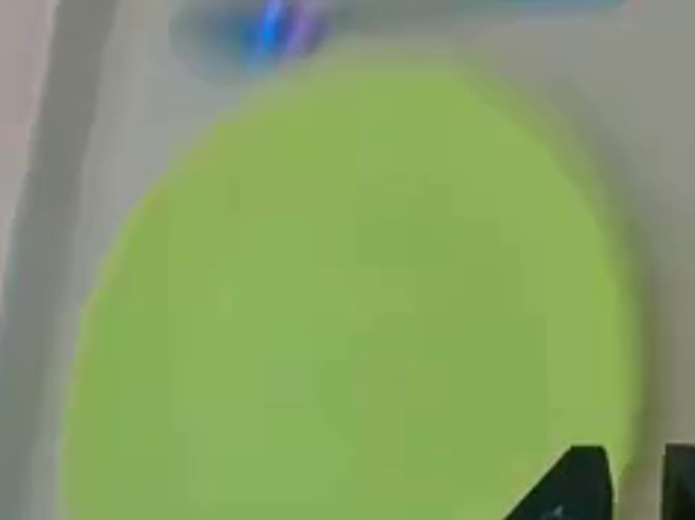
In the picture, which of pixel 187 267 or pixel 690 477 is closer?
pixel 690 477

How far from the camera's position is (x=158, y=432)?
40.8cm

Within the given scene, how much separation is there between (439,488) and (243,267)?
0.126 metres

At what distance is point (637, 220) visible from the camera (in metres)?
0.315

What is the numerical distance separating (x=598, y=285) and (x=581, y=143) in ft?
0.180

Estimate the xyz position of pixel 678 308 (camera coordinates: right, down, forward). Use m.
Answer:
(0.107, 0.015, 0.298)

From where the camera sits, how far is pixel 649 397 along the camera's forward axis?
294 mm

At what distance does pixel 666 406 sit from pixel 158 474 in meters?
0.211

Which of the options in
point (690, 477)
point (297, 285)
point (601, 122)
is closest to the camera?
point (690, 477)

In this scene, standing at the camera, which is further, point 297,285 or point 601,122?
point 297,285

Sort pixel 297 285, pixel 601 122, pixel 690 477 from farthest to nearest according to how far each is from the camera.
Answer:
pixel 297 285 → pixel 601 122 → pixel 690 477

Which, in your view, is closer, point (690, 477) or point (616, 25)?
point (690, 477)

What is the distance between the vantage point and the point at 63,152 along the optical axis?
20.27 inches

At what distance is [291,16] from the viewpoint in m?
0.443

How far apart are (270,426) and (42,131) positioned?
0.229 metres

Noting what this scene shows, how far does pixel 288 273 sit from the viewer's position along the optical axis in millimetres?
392

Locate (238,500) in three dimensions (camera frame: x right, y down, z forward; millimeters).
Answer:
(-40, 93, 378)

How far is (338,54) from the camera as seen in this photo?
0.421m

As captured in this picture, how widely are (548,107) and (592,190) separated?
42 mm

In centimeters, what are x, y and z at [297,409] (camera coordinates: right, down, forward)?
(-1.8, 5.8, 37.6)

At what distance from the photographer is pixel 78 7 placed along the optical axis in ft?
1.767

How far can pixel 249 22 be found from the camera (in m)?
0.458

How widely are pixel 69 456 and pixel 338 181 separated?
16.7 centimetres
